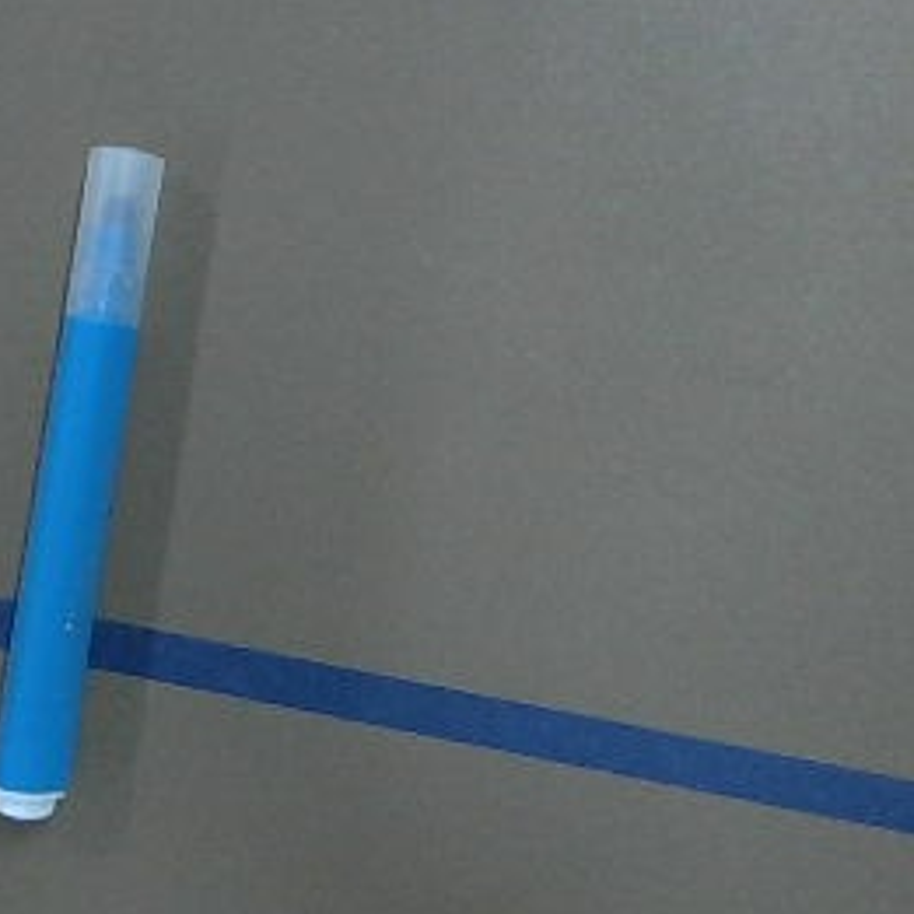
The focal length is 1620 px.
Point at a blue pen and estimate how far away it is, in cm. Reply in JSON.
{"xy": [82, 439], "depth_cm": 32.2}
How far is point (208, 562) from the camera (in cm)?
32.9
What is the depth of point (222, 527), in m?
0.330
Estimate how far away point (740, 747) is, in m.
0.319
